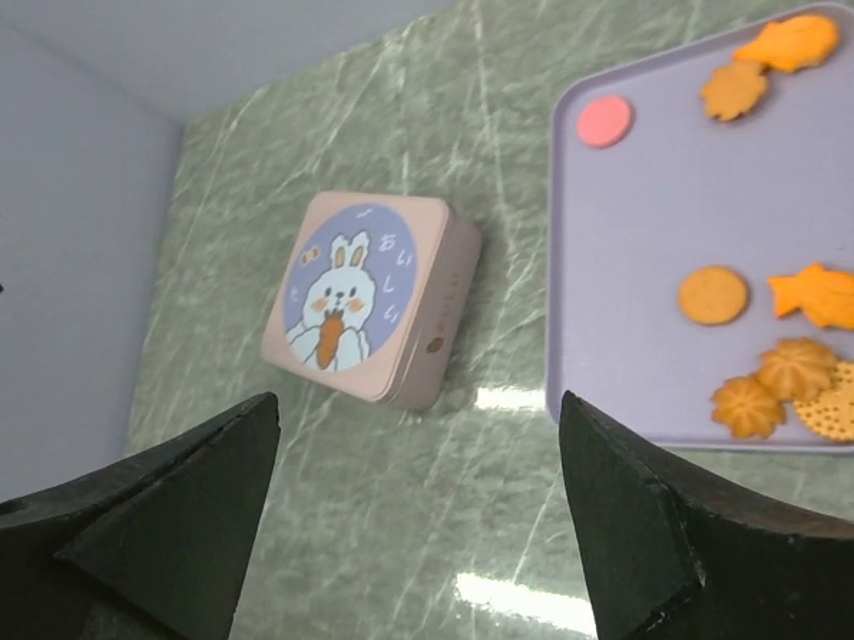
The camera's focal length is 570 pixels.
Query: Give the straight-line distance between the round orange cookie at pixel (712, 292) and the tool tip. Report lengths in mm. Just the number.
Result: 311
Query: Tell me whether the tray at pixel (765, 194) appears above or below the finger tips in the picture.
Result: Above.
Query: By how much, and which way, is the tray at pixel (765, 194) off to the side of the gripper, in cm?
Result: right: 23.3
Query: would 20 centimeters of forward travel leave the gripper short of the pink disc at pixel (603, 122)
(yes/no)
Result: Yes.
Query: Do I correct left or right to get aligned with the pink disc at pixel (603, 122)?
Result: right
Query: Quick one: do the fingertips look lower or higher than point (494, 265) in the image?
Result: Lower.
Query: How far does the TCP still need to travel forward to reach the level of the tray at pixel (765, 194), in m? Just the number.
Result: 0.247
